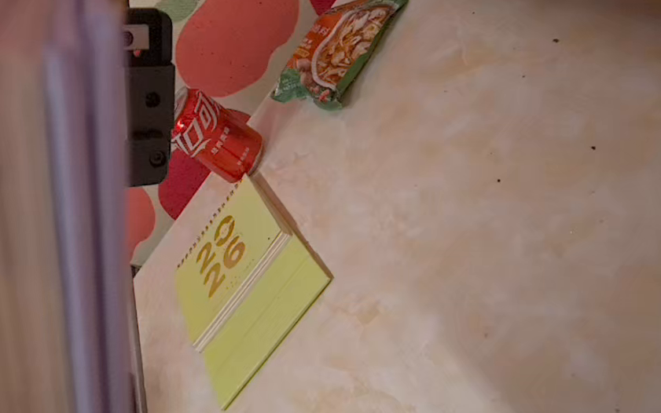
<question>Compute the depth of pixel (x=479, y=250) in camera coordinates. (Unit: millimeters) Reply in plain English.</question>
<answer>Depth: 378 mm.</answer>
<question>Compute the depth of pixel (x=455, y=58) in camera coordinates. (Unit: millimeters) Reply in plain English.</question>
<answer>Depth: 479 mm.</answer>
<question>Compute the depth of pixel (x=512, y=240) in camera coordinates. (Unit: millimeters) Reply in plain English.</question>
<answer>Depth: 365 mm.</answer>
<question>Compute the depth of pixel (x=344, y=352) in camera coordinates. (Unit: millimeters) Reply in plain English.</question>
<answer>Depth: 408 mm.</answer>
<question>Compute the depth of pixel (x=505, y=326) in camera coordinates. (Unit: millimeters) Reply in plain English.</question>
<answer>Depth: 341 mm.</answer>
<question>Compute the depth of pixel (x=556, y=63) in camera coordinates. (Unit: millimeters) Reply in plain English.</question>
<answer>Depth: 409 mm.</answer>
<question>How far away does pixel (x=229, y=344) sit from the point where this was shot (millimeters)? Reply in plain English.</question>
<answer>Looks like 498 mm.</answer>
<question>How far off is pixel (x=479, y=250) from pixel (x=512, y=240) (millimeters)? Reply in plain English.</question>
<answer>Estimated: 20 mm.</answer>
